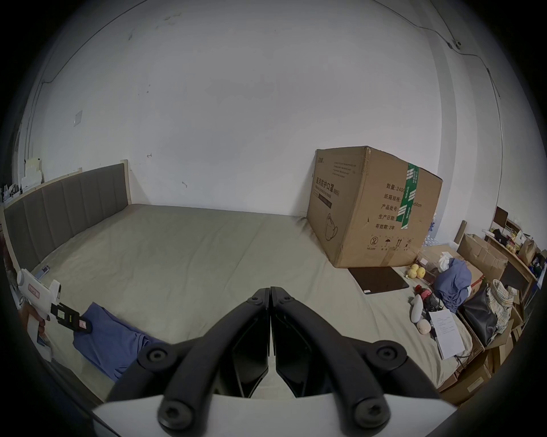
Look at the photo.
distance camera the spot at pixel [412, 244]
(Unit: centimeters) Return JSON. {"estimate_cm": 61.6}
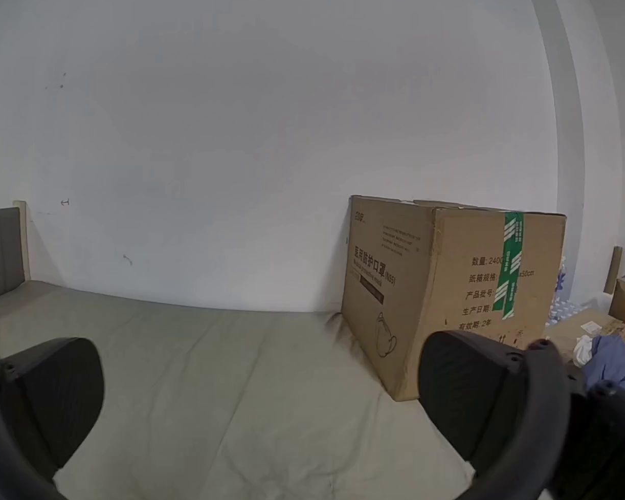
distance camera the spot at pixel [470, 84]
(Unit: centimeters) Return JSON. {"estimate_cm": 116.7}
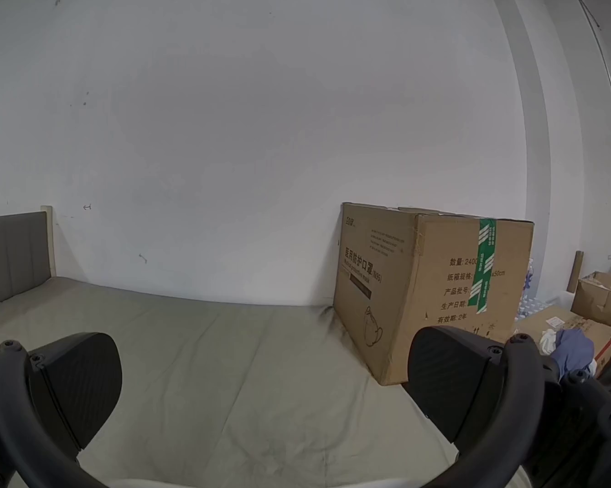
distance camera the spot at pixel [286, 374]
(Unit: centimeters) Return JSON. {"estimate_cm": 70.2}
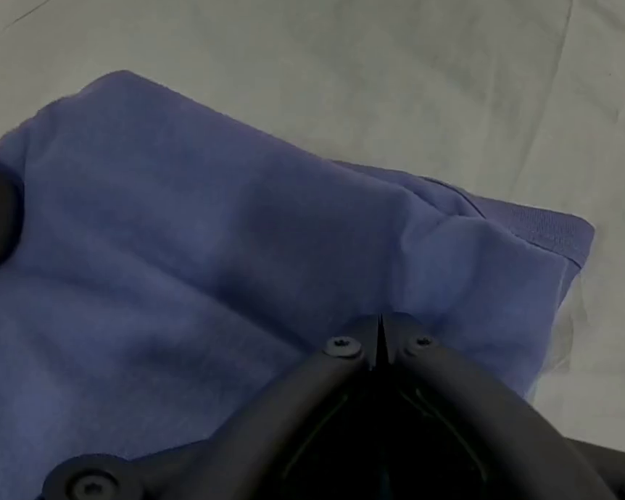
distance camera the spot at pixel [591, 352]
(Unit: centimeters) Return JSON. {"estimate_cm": 13.4}
